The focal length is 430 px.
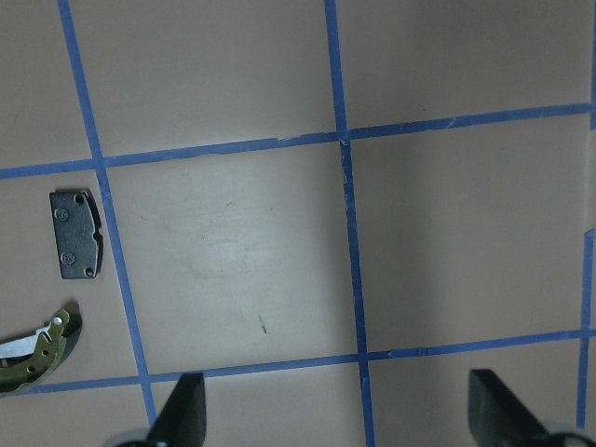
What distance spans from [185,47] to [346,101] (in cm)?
15.6

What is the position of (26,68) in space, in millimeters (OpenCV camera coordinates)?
(-255, -146, 400)

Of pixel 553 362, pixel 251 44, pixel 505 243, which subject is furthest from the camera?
pixel 553 362

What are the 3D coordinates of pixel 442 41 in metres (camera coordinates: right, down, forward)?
(0.131, -0.169, 0.396)

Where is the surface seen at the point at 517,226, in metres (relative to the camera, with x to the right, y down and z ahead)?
(0.219, 0.001, 0.437)

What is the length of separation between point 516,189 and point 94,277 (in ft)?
1.417

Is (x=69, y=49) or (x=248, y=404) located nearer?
(x=69, y=49)

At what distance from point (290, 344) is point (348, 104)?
255 millimetres

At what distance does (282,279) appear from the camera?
1.473 feet

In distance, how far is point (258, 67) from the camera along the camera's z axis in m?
0.401

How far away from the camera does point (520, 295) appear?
0.454 metres

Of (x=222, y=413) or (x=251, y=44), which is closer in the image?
(x=251, y=44)

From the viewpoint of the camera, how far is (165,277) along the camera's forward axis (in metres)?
0.448

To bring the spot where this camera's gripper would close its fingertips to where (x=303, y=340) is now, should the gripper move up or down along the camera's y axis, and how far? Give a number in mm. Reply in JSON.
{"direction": "down", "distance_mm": 67}

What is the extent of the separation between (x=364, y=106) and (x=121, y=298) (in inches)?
12.41

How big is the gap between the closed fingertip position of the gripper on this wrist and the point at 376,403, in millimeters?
360

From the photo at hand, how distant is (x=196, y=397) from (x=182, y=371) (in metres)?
0.369

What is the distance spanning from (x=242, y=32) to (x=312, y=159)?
13.2 cm

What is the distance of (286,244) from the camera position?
0.440 meters

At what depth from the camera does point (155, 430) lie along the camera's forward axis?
111mm

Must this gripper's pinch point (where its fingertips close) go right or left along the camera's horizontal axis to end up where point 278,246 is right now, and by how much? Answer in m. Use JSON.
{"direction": "left", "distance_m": 0.034}

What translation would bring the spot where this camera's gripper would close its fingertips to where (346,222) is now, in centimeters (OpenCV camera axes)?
(3.4, -6.1, 27.5)

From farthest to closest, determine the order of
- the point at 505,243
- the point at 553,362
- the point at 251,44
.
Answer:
the point at 553,362, the point at 505,243, the point at 251,44

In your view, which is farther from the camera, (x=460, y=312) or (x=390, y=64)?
(x=460, y=312)

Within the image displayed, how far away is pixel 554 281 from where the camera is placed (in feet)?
1.478

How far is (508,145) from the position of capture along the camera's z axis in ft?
1.370

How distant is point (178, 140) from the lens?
1.363ft
